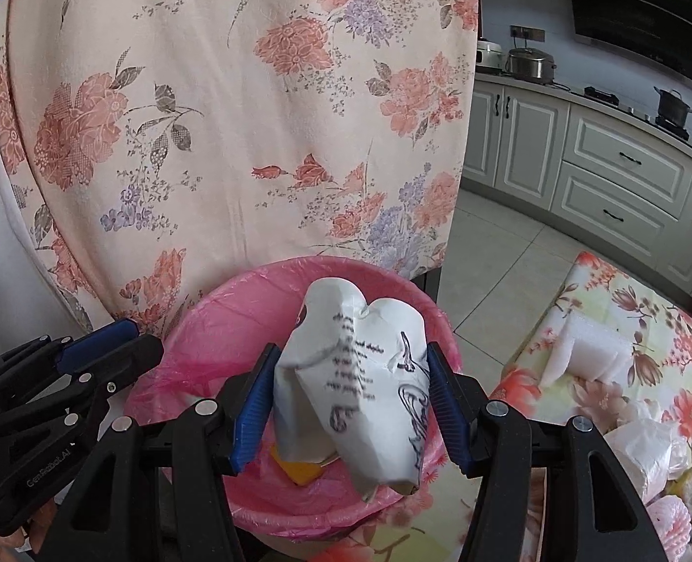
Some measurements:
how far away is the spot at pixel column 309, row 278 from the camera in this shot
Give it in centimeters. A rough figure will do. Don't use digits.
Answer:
Thirty centimetres.
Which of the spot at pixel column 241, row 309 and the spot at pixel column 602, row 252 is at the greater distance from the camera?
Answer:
The spot at pixel column 602, row 252.
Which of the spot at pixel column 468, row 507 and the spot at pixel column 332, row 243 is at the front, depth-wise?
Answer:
The spot at pixel column 468, row 507.
